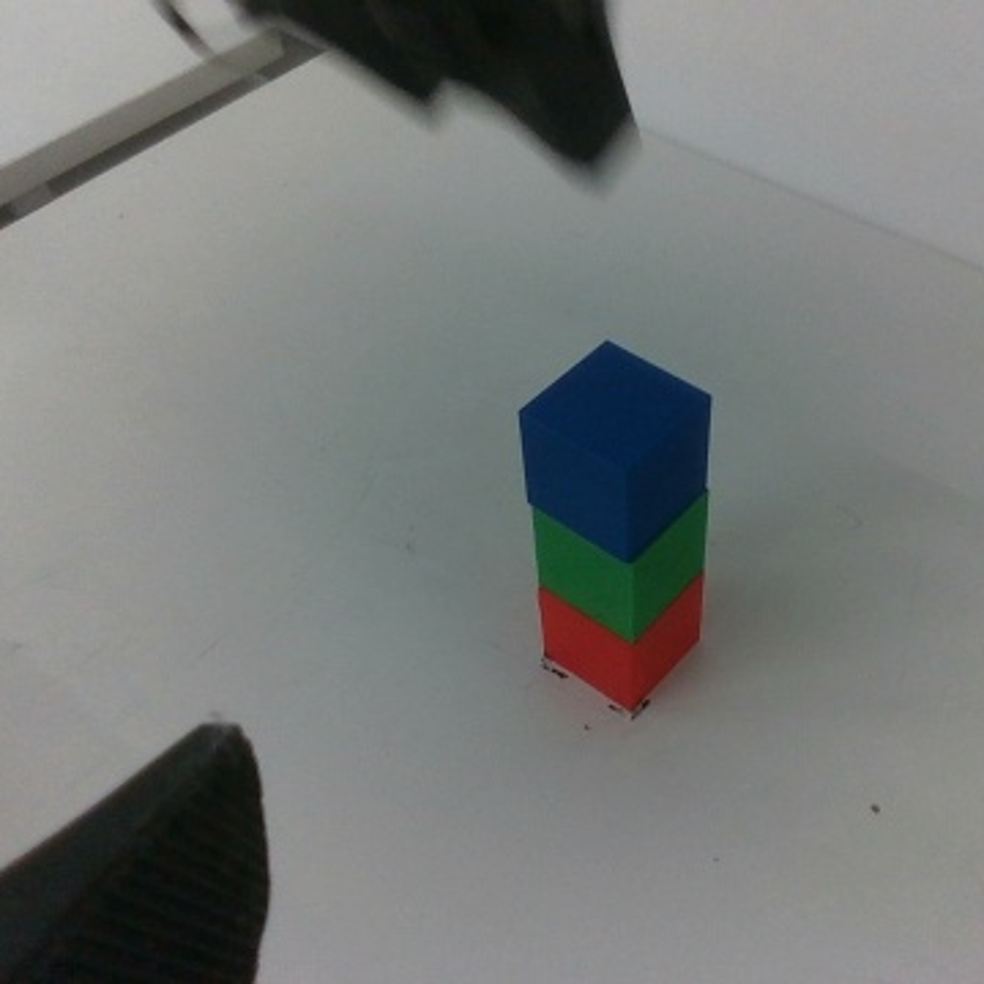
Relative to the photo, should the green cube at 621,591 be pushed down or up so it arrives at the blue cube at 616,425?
up
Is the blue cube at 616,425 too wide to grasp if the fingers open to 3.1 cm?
Yes.
